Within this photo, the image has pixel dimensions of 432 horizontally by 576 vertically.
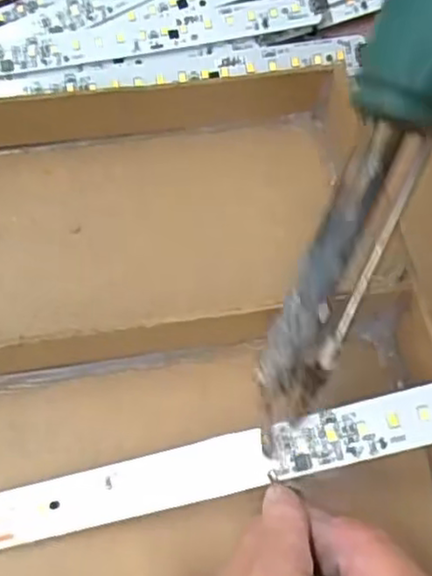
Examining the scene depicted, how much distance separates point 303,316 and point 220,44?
15.3 centimetres

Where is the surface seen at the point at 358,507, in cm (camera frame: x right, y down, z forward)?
(4.9, 7.6, 24.9)

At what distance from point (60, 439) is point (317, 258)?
0.121m

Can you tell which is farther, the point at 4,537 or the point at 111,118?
the point at 111,118

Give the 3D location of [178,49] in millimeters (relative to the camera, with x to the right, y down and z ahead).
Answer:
(-16, -106, 289)

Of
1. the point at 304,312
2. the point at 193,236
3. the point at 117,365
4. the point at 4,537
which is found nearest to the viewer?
the point at 304,312

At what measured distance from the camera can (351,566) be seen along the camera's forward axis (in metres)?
0.199

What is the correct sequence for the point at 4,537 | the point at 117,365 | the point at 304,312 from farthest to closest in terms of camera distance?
1. the point at 117,365
2. the point at 4,537
3. the point at 304,312

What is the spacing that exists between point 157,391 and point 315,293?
88 mm

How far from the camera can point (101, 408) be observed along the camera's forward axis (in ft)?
0.833

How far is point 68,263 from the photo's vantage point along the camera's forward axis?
0.277 metres

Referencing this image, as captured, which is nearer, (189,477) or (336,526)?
(336,526)

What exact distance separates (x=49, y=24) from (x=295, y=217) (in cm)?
14.0

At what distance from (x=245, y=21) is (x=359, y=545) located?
21.3cm

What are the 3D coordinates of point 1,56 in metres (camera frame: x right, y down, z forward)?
(-0.095, -0.102, 0.282)

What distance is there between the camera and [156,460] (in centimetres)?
23.4

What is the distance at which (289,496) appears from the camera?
21.1 cm

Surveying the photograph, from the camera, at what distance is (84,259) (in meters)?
0.278

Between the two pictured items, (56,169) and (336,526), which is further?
(56,169)

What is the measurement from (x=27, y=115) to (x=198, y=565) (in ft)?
0.609

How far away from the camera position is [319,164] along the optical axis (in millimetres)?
299

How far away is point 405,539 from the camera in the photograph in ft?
0.805

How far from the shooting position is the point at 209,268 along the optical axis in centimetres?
28.0
